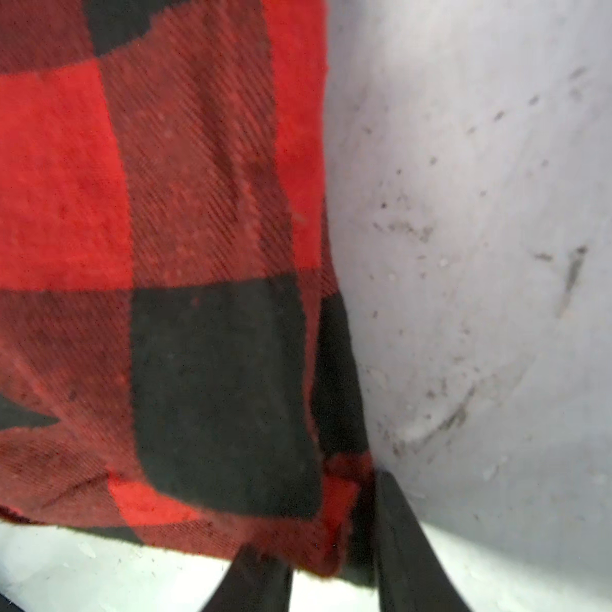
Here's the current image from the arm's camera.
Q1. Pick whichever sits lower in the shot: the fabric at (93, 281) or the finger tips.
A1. the finger tips

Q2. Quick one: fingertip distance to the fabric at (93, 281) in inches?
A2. 3.0 inches

